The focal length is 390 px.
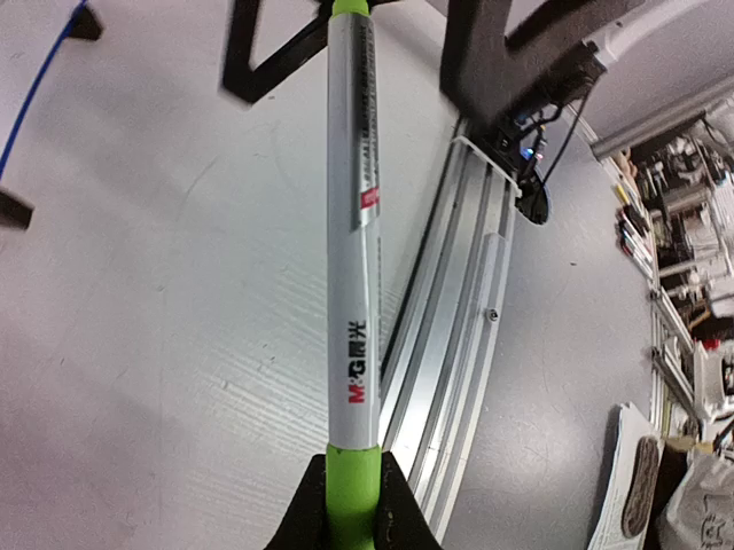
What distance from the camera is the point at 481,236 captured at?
0.345m

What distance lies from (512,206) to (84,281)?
0.386 metres

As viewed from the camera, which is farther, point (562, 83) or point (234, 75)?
point (562, 83)

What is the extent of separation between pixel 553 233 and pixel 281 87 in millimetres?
340

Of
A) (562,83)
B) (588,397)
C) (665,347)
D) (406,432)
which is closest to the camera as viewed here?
(406,432)

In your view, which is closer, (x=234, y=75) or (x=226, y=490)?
(x=234, y=75)

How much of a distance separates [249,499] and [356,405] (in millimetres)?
178

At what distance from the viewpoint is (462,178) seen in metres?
0.361

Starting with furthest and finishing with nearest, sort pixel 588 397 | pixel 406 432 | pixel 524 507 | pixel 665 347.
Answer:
pixel 665 347 > pixel 588 397 > pixel 524 507 > pixel 406 432

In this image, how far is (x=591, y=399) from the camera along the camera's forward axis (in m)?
0.384

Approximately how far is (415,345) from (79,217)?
239mm

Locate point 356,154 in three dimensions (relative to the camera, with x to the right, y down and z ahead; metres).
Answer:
(0.000, -0.021, 0.070)

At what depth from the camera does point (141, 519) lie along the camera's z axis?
16.0cm

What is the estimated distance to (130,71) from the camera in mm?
225

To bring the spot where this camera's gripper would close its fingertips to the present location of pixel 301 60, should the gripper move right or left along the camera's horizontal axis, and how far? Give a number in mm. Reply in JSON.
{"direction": "left", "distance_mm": 22}

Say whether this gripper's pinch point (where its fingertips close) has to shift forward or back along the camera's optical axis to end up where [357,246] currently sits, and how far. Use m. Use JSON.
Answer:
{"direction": "back", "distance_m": 0.025}

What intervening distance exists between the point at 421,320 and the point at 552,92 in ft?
0.958

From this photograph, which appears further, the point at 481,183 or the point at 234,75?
the point at 481,183

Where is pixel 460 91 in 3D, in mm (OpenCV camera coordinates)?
(18, -30, 60)

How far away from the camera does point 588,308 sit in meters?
0.428

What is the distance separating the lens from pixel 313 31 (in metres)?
0.136

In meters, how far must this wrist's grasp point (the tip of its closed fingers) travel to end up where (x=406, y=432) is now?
0.170

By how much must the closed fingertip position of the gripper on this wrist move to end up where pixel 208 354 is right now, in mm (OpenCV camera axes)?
(-86, -2, 116)

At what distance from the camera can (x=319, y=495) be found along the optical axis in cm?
7.1

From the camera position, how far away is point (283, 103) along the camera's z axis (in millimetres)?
287

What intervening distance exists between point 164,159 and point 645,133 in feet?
2.360

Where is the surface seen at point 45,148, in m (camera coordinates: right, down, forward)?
(-0.196, -0.075, 0.183)
